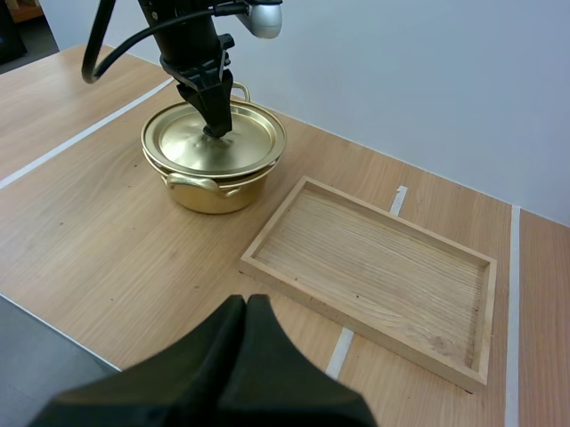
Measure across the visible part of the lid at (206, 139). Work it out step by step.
Actual size ≈ 16.8 cm
Edge pixels: (143, 143), (285, 135)
Apparent size = √((285 − 143)² + (143 − 135)²) = 142 px
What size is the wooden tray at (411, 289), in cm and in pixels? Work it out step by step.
Actual size ≈ 26.1 cm
Edge pixels: (272, 217), (491, 330)
Apparent size = √((491 − 272)² + (330 − 217)²) = 246 px
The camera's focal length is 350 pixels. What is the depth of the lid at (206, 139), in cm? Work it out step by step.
Distance from the camera = focal length × actual size / apparent size = 350 × 16.8 / 142 = 41.4 cm
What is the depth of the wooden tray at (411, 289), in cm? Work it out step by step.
Distance from the camera = focal length × actual size / apparent size = 350 × 26.1 / 246 = 37.1 cm
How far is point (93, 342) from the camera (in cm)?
31.4
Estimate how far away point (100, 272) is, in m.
0.360
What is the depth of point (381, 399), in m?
0.313
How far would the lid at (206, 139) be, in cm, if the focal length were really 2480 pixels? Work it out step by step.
Distance from the camera = focal length × actual size / apparent size = 2480 × 16.8 / 142 = 293.4 cm
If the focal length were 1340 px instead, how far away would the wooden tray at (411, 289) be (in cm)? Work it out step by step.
Distance from the camera = focal length × actual size / apparent size = 1340 × 26.1 / 246 = 142.2 cm
